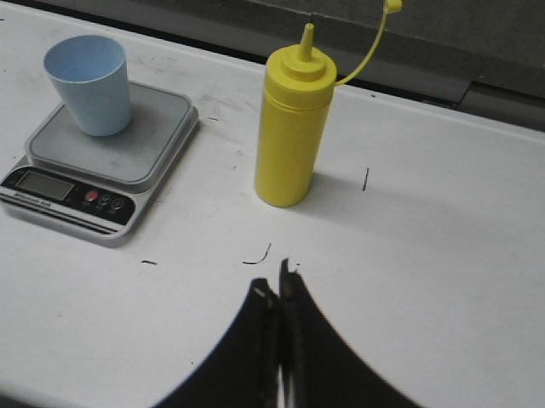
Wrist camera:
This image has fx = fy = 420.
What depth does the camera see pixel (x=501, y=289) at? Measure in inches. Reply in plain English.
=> The depth of pixel (x=501, y=289) is 16.8 in.
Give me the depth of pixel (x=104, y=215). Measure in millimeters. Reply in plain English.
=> Pixel (x=104, y=215) appears at a camera distance of 416 mm.
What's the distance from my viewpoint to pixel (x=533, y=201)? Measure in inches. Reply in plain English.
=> The distance between the lens and pixel (x=533, y=201) is 19.8 in.
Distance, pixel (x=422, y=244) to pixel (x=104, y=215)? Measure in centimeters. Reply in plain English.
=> The straight-line distance between pixel (x=422, y=244) and pixel (x=104, y=215) is 33.1 cm.
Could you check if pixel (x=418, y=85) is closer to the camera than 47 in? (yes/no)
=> Yes.
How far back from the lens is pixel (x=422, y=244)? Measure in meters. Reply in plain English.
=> From where the picture was taken, pixel (x=422, y=244) is about 0.452 m away.
